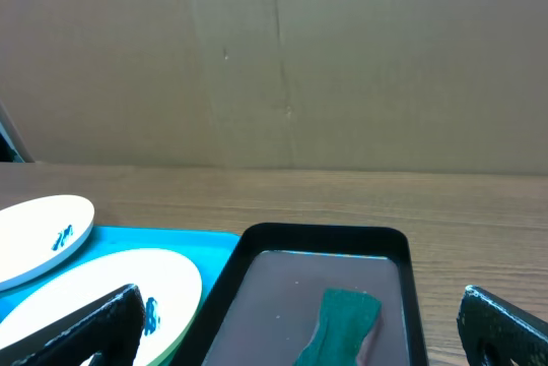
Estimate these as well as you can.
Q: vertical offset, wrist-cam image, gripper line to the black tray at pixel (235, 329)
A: Down by 180 mm.
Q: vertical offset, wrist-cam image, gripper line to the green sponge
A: Down by 151 mm.
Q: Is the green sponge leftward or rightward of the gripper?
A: Right.
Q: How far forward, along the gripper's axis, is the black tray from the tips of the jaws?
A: 148 mm.
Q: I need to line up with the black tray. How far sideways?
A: Left by 60 mm.
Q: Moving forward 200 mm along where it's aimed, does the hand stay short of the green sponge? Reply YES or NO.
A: NO.
